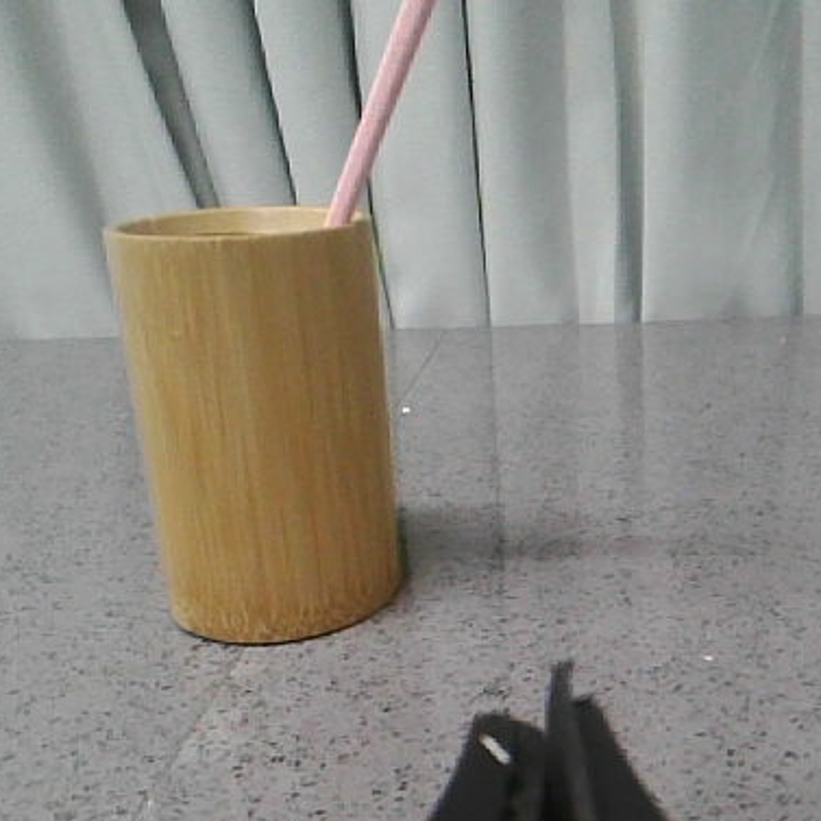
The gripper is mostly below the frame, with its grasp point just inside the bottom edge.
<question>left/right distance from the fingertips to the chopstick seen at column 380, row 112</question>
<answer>Left 0.045 meters</answer>
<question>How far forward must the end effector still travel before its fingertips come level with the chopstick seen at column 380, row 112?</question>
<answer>0.231 meters</answer>
